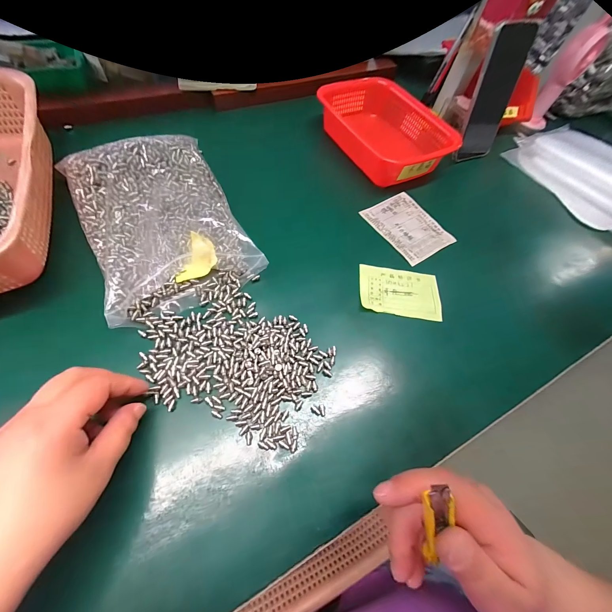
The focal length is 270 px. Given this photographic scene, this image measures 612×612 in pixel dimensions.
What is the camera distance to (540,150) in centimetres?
48.7

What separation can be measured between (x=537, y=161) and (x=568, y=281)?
231 millimetres

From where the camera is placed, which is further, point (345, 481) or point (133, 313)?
point (133, 313)

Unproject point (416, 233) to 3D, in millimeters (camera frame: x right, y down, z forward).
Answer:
(152, -100, 380)

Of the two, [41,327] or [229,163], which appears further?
[229,163]

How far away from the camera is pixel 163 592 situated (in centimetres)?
18.5

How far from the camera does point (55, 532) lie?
0.151 meters

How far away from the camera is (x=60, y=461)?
0.512 feet

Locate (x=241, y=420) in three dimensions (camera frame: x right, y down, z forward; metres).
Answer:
(-0.056, 0.100, 0.240)

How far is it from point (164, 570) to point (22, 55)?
0.655m

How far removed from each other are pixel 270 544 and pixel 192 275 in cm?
25.3

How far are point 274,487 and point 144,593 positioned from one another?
4.02 inches

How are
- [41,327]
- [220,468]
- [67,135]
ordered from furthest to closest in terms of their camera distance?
1. [67,135]
2. [41,327]
3. [220,468]

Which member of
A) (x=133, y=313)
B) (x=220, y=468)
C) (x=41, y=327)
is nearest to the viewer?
(x=220, y=468)

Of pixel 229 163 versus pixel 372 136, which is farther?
pixel 229 163

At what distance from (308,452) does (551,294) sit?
0.619 metres

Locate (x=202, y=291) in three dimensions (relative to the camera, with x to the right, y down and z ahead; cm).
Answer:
(-11.2, -1.5, 29.7)

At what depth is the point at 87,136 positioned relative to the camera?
43.5 centimetres

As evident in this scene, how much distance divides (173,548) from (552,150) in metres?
0.735

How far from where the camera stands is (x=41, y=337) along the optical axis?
310 millimetres

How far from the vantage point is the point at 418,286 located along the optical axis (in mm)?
334

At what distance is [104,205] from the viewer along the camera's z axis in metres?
0.310

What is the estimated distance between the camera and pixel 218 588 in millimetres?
190
